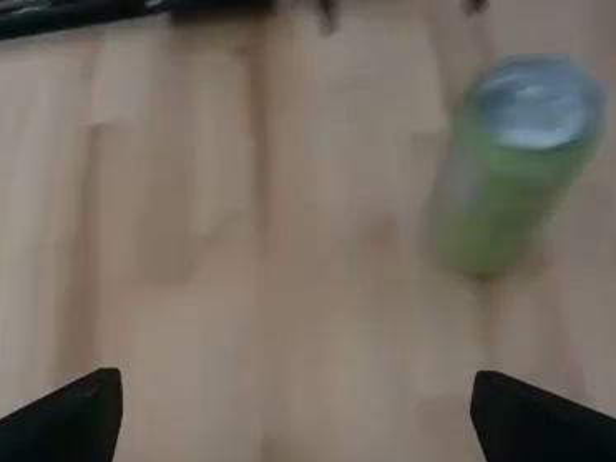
[request] The can @ column 528, row 117: how wide? Don't use digits.
[reply] Six centimetres
[request] From end to end, how long is the can @ column 528, row 117? Don't use digits.
[reply] Thirteen centimetres
[request] Checking: how far is the can @ column 528, row 117 from my camera right now? Don't use digits.
[reply] Twenty-four centimetres
